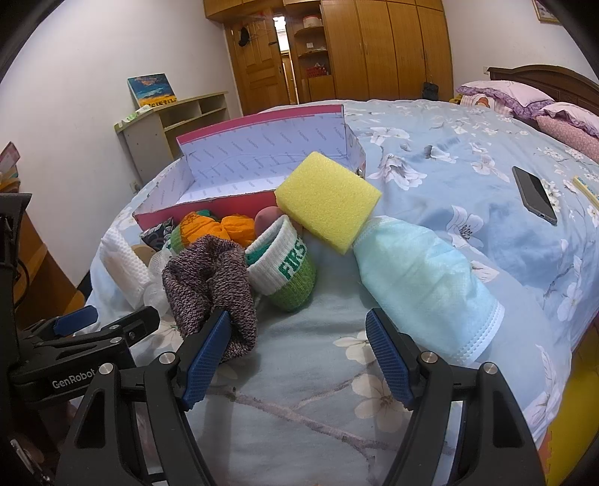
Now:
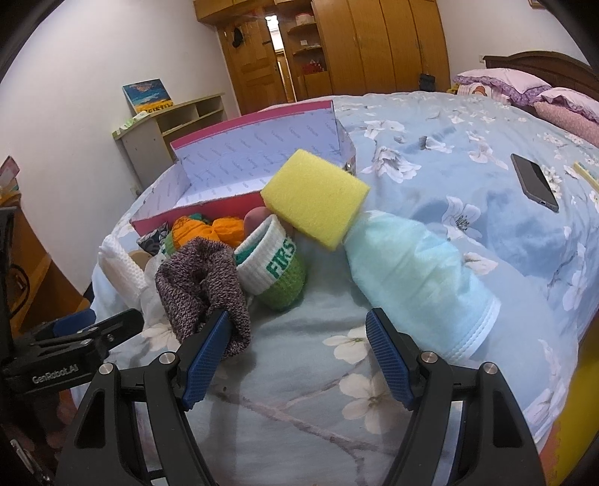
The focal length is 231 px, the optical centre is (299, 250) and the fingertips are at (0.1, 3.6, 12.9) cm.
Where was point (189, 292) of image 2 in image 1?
[195, 290]
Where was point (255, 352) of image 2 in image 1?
[264, 352]
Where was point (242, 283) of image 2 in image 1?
[252, 283]
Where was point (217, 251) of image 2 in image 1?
[227, 250]
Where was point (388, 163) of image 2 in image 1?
[395, 171]
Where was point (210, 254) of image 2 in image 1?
[220, 253]
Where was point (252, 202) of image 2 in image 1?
[261, 201]
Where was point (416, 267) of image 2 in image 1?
[427, 272]
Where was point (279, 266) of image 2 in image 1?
[290, 267]
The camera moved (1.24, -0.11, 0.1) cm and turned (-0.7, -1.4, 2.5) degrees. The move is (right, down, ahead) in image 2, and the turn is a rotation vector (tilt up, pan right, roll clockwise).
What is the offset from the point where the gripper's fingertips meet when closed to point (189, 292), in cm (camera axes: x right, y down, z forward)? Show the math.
Match in image 1: (195, 290)
Lens distortion: too large to triangulate
Depth by eye ~ 11.8 cm
Right of the camera ~ -6.2 cm
Down from the camera ~ 2.3 cm
Offset = (right, down, depth) - fingertips = (-6.2, 2.3, 11.8) - (0.1, 3.6, 12.9) = (-6.3, -1.3, -1.1) cm
Between the fingers? no
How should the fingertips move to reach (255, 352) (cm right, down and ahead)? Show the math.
Match in image 1: (264, 352)
Lens distortion: too large to triangulate
Depth by eye ~ 13.6 cm
Right of the camera ~ -2.8 cm
Down from the camera ~ 6.5 cm
Offset = (right, down, depth) - fingertips = (-2.8, 6.5, 13.6) - (0.1, 3.6, 12.9) = (-2.9, 2.9, 0.7) cm
Between the fingers? no
